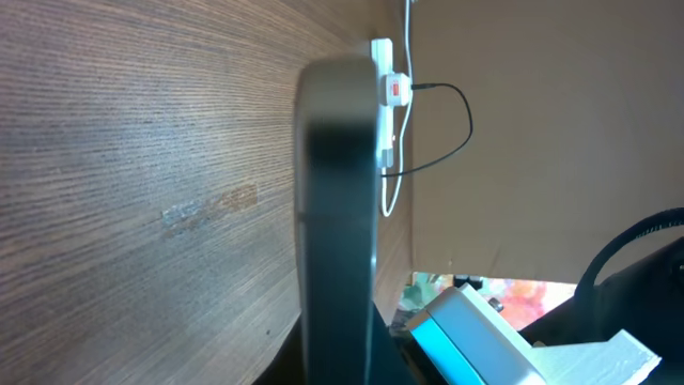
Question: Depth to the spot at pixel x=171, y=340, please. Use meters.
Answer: 0.190

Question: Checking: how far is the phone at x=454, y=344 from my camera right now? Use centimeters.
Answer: 11.0

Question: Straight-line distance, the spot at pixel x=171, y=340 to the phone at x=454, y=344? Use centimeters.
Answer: 15.6

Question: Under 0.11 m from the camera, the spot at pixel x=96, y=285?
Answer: No.

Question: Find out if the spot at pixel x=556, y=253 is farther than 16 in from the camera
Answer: Yes.

